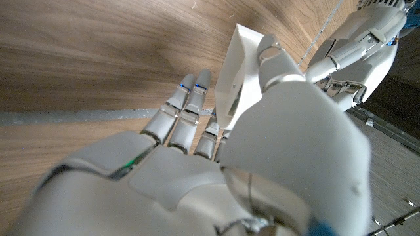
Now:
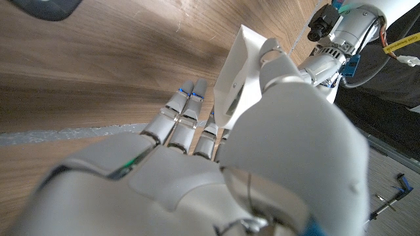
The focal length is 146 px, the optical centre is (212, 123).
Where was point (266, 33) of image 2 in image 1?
[292, 12]
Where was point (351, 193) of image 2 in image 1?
on the gripper
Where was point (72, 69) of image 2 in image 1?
[86, 48]
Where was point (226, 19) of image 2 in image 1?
out of view
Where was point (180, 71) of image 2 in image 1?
[196, 53]
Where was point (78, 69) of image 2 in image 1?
[91, 48]
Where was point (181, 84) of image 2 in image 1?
[196, 68]
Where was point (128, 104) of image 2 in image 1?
[142, 88]
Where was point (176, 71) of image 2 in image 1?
[192, 53]
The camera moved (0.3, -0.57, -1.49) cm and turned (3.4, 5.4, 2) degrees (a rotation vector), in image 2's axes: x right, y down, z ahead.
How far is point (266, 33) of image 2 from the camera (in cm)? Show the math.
Match in image 1: (292, 12)
Lens distortion: small, but non-square pixels can throw off triangulation
Depth by eye ≈ 36.9 cm
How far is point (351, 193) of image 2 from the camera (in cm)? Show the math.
Match in image 1: it moves with the camera, so can't triangulate
Depth by eye ≈ 4.6 cm
